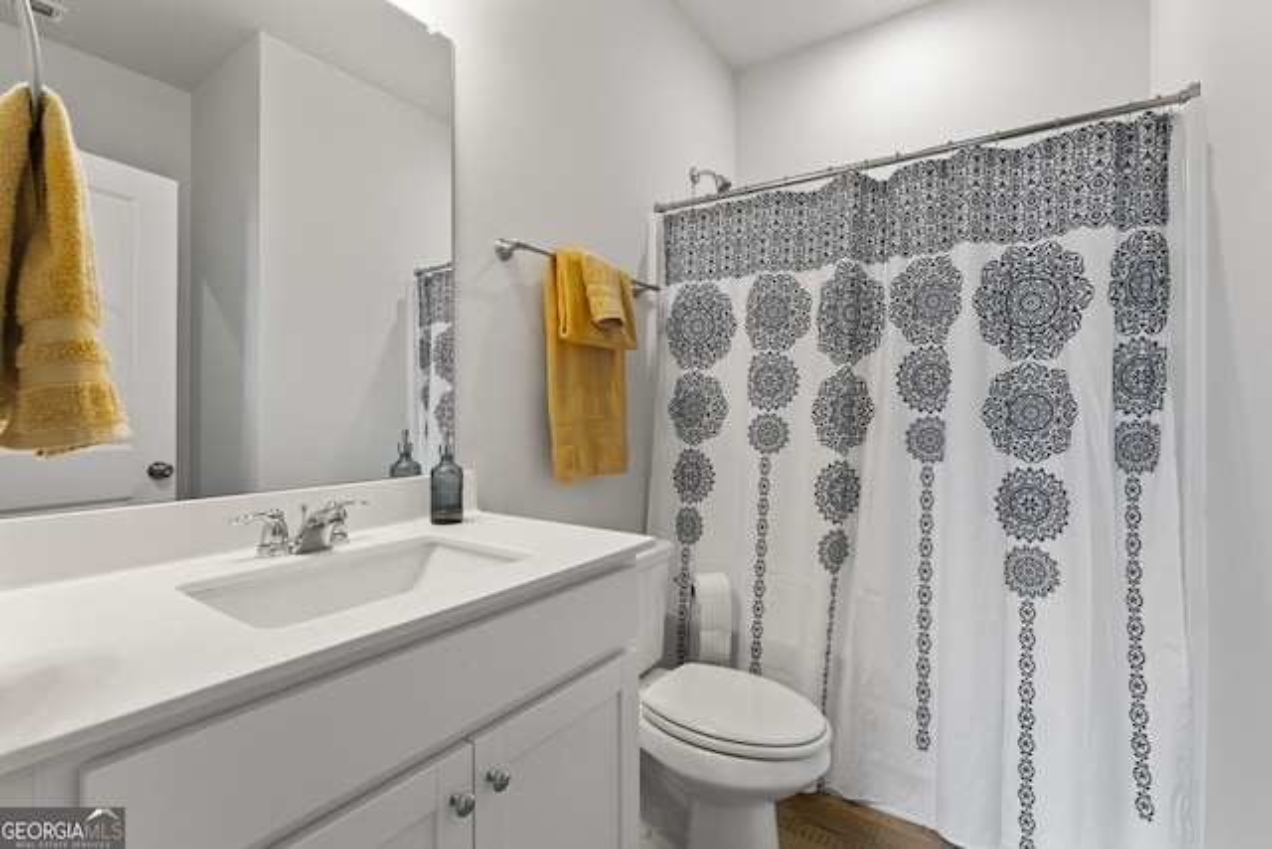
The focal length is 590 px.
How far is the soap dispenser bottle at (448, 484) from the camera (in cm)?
126.6
